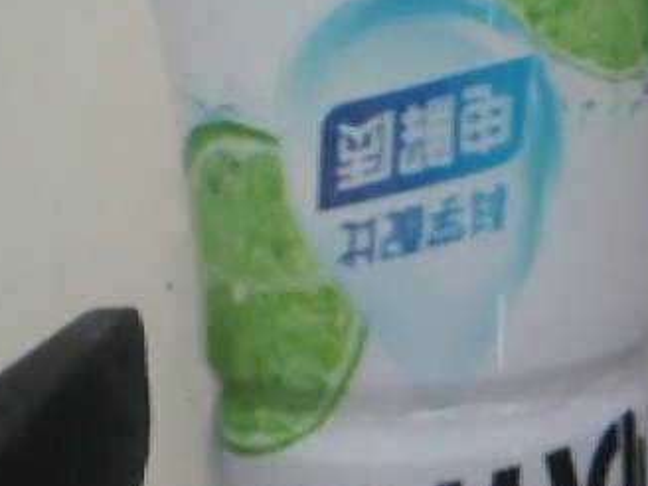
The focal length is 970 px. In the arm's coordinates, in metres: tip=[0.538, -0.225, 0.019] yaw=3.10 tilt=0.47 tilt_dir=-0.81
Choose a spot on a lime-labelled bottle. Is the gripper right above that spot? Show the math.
Lime-labelled bottle: at (427, 149)
Where the gripper would land: (454, 383)
Offset right in the picture ≈ 0.004 m
Offset up in the picture ≈ 0.030 m
Picture right, in the arm's axes = (cos(yaw), sin(yaw)) = (cos(3.10), sin(3.10)) = (-0.999, 0.042)
Picture up, in the arm's axes = (-sin(yaw), cos(yaw)) = (-0.042, -0.999)
Move = offset right * picture right + offset up * picture up = 0.004 * (-0.999, 0.042) + 0.030 * (-0.042, -0.999) = (-0.005, -0.030) m
Goal = tip + move = (0.538, -0.225) + (-0.005, -0.030) = (0.533, -0.255) m
Distance to move = sqrt((-0.005)^2 + (-0.030)^2) = 0.030 m
Lined up (within 0.02 m)? 0.030 >= 0.02, so no
